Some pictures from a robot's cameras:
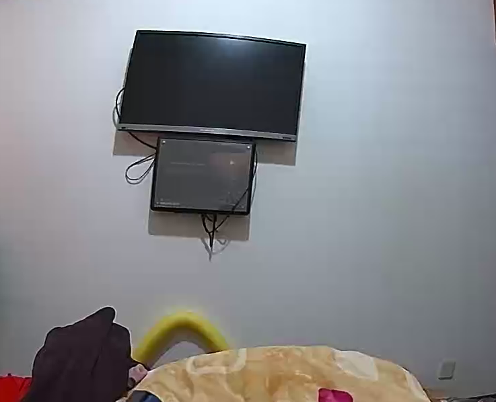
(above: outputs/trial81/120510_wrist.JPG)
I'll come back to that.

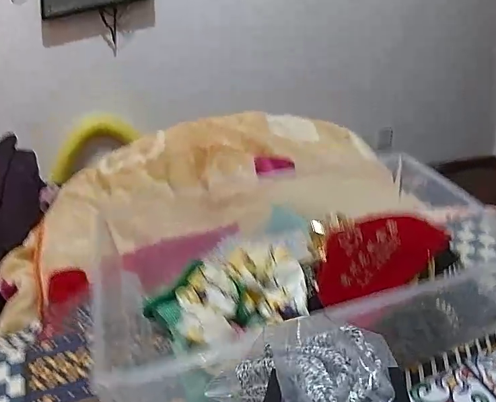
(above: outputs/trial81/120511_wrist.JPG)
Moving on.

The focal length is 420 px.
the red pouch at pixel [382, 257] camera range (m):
0.2
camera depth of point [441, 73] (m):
1.9
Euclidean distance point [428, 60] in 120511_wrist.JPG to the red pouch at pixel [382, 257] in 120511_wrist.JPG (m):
1.9
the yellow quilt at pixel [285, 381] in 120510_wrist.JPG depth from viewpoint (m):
0.9
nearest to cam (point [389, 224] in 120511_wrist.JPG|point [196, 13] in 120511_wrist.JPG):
point [389, 224] in 120511_wrist.JPG
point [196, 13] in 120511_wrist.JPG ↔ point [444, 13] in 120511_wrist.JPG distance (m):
1.2
